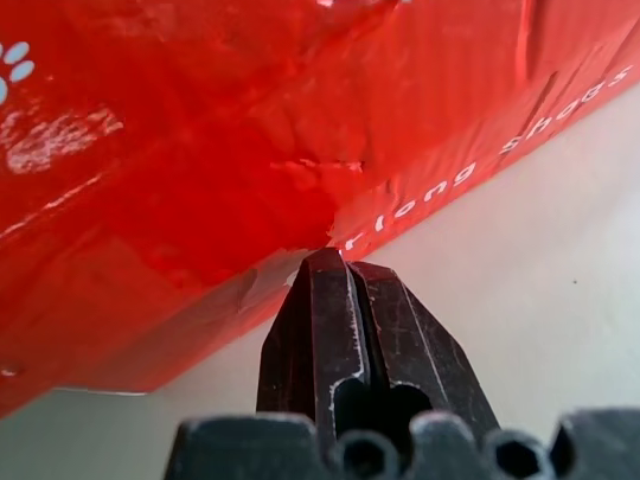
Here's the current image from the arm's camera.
Prompt: Which is at a greater distance from the camera, the surface at column 606, row 369 or the surface at column 72, row 161?
Response: the surface at column 606, row 369

Prompt: Pick the farther one: the surface at column 333, row 315 or the surface at column 518, row 136.
Response: the surface at column 518, row 136

Prompt: What is the direct line distance between the surface at column 72, row 161 and the surface at column 33, row 215?
Response: 1cm

Prompt: What is the direct line distance between the surface at column 245, row 145 and the surface at column 333, row 315?
Response: 3cm

Prompt: Give me the depth of the surface at column 594, row 302.
Response: 15cm

Prompt: Quick check: how far is the surface at column 518, row 136 from the surface at column 606, row 369?
Response: 8cm

Prompt: please estimate depth for the surface at column 33, row 215
Response: 7cm

Prompt: Depth to the surface at column 245, row 145, please.
Response: 7cm

